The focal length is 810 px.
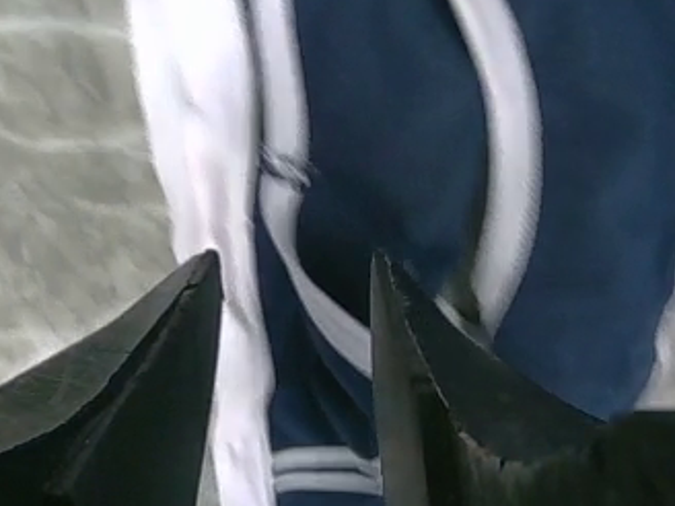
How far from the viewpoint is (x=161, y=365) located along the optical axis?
0.10 m

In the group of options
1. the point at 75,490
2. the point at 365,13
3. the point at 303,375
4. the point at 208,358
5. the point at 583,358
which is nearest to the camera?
the point at 75,490

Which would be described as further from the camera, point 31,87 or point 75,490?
point 31,87

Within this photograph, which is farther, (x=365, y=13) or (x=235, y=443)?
(x=235, y=443)

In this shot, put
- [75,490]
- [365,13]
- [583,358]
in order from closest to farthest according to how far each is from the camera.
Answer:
[75,490] < [365,13] < [583,358]

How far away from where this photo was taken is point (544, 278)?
0.18m

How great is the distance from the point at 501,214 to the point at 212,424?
0.09 meters

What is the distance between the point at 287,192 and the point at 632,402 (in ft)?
0.33

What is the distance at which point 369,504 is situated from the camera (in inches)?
8.73

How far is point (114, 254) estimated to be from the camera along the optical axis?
0.670 feet

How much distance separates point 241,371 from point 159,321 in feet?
0.34

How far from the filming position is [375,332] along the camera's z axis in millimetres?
139

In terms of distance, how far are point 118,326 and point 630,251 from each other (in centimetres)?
12.6

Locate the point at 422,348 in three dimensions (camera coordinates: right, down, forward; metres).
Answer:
(0.010, 0.011, 0.100)

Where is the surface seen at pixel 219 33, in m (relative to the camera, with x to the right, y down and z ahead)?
(-0.026, -0.047, 0.170)

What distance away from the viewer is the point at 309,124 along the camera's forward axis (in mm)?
176

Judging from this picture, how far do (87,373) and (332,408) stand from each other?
12.7cm

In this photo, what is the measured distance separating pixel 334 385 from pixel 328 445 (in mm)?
22

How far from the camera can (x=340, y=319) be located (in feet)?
0.62

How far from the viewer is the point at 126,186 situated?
0.640 ft

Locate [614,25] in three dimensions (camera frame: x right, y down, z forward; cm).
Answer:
(5.7, -4.7, 16.3)

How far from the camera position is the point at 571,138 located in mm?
174

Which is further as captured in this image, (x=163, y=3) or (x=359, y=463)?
(x=359, y=463)
